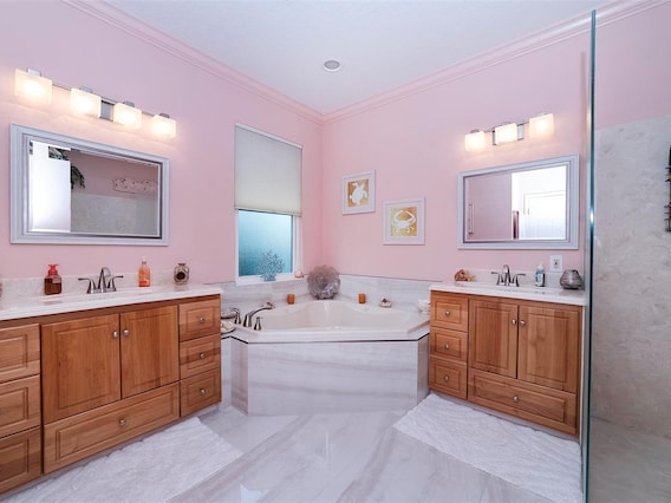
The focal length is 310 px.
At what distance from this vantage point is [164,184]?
2.35m

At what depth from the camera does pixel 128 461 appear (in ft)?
5.57

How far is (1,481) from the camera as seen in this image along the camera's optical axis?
138 cm

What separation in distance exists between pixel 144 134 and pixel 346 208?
201 cm

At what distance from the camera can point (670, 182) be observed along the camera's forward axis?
1.85 metres

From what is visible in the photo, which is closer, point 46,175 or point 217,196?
point 46,175

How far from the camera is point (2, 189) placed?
1717 mm

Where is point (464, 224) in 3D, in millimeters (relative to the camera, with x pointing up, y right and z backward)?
(234, 1131, -2728)

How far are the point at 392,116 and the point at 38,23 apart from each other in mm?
2689

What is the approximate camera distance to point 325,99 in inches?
129

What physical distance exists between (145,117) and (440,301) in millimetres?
2611

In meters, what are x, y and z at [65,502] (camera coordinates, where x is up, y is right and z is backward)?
(-1.16, -1.25, -1.43)

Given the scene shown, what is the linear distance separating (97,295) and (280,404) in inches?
53.3

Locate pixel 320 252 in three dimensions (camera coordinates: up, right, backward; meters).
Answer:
(-0.01, -0.18, -3.76)

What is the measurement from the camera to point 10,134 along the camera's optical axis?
173 centimetres

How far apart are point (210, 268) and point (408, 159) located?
2.12 meters

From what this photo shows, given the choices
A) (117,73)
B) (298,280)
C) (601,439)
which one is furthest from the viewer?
(298,280)

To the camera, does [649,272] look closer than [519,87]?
Yes

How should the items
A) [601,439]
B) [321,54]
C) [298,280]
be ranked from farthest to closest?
[298,280] > [321,54] > [601,439]

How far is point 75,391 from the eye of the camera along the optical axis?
1575 millimetres

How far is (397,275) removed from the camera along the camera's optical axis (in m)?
3.14

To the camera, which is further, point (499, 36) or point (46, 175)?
point (499, 36)

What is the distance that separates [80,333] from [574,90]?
349 cm
